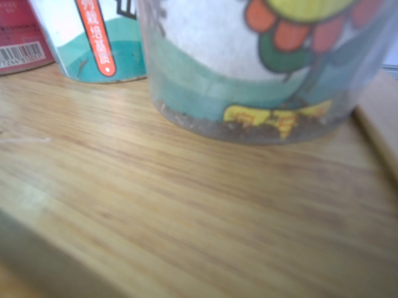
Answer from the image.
Break down the path from the hand to the teal-and-orange jar at 97,51 into its three gripper-frame parts. (Unit: inches) Reply in plain English. -> 1.6 in left, 3.5 in up and 1.2 in forward, relative to the hand.
Find the gripper displacement, left-right and up-down in the camera view, that aligns it with the red jar at 7,31. (Unit: inches) Reply in plain English. -> Jog 4.1 in left and 3.9 in up.
